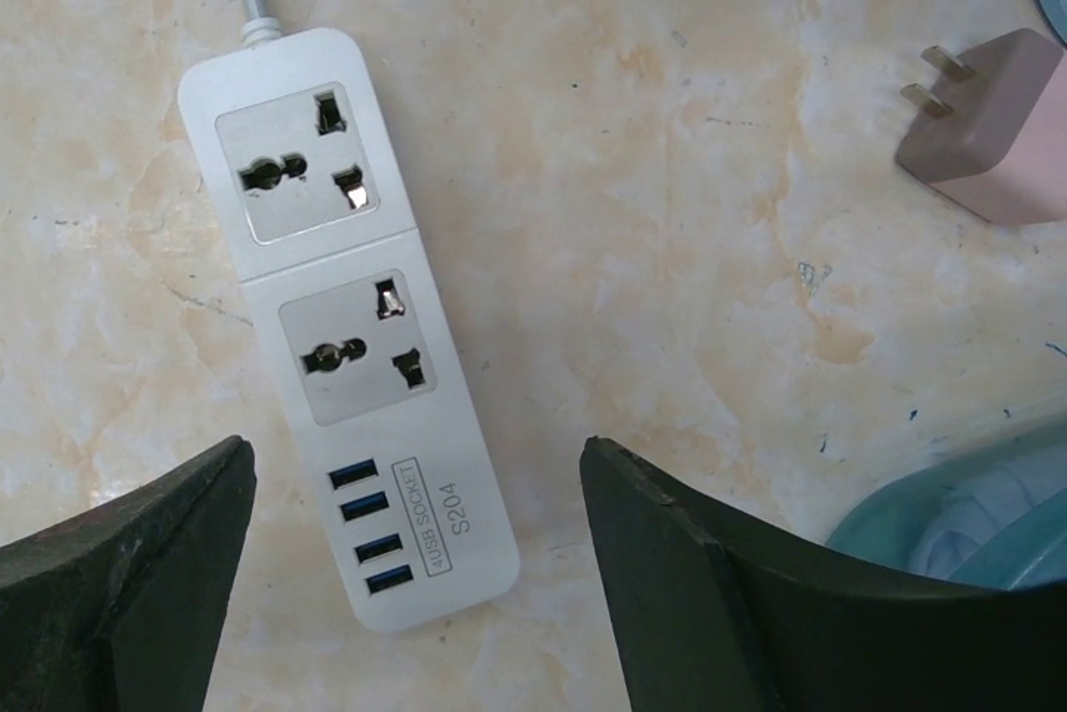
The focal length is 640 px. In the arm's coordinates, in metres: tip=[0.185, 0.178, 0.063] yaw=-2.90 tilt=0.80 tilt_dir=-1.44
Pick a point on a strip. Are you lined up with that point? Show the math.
Strip: pixel (351, 318)
Spot straight below the gripper: (413, 430)
Gap right in the picture ~ -0.016 m
Gap up in the picture ~ 0.030 m
Picture right, in the arm's axes = (cos(yaw), sin(yaw)) = (cos(-2.90), sin(-2.90)) = (-0.971, -0.239)
Picture up, in the arm's axes = (-sin(yaw), cos(yaw)) = (0.239, -0.971)
Move = gap right * picture right + gap up * picture up = -0.016 * (-0.971, -0.239) + 0.030 * (0.239, -0.971) = (0.023, -0.025) m
Target = tip + move = (0.185, 0.178) + (0.023, -0.025) = (0.208, 0.153) m
Length of the move = sqrt(0.023**2 + (-0.025)**2) = 0.034 m
Lined up (within 0.02 m)? 0.034 >= 0.02, so no
